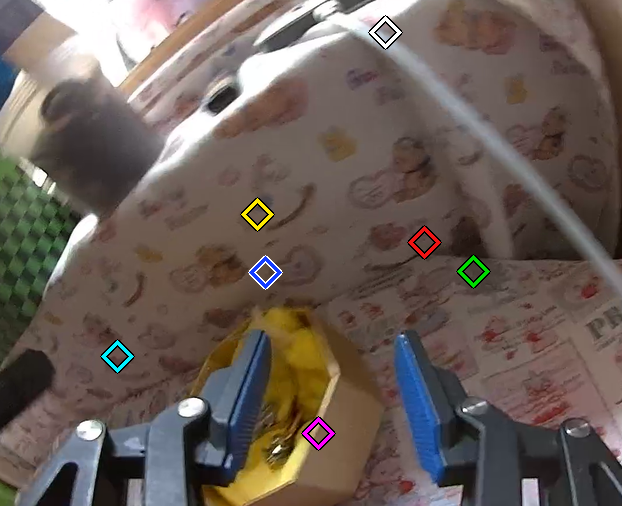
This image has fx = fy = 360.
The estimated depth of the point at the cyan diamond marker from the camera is 27.9 cm.
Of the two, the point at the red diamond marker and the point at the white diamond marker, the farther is the point at the red diamond marker.
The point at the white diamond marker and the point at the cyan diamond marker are 31.6 cm apart.
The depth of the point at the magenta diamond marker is 13.4 cm.
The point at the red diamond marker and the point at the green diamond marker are 3.9 cm apart.
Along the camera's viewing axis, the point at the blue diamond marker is 23.3 cm out.
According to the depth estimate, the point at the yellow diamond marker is 19.4 cm from the camera.
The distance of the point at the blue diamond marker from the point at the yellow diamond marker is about 5.1 cm.
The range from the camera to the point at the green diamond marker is 20.4 cm.
